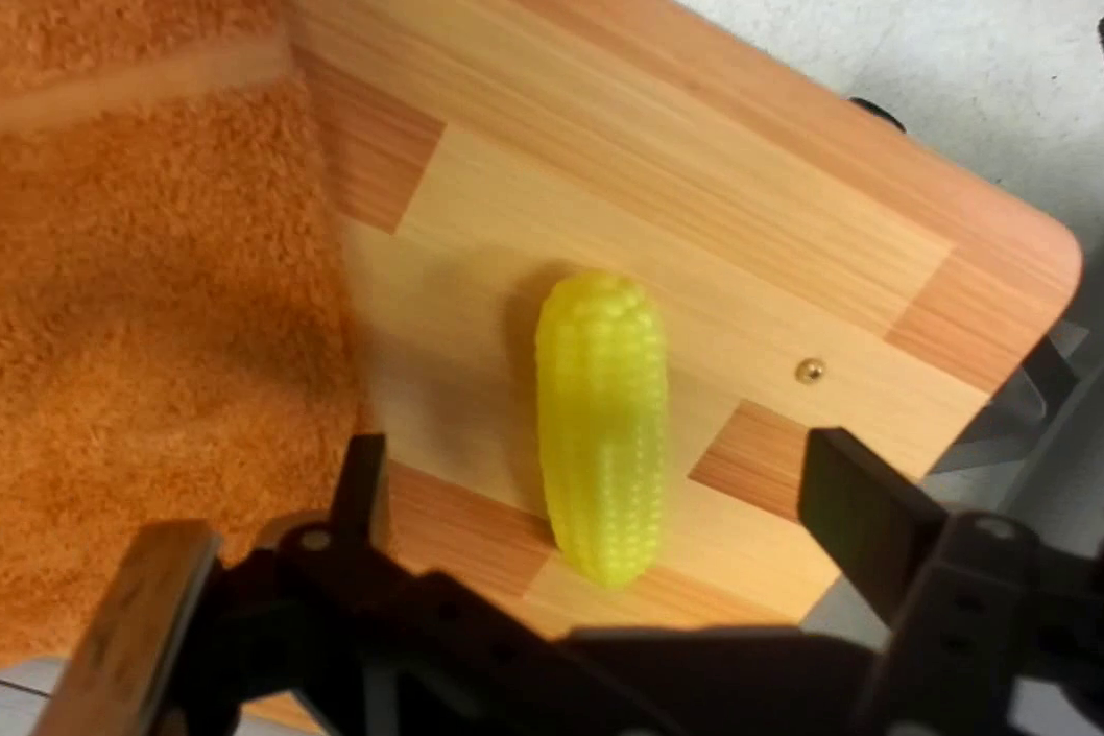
- How far from the camera would you say the counter near [722, 250] is? Give it in cm.
= 20.8
- Give your best guess for how wide the yellow corn-like toy near [600, 428] is. Give it in cm.
= 3.5
- What's the camera depth reading for the orange towel near [76, 313]? Give it in cm.
= 18.1
- please estimate depth for the yellow corn-like toy near [600, 428]
Give it in cm.
= 19.9
- Tell me the distance between the counter near [722, 250] and the orange towel near [76, 313]. Give it in cm.
= 16.5
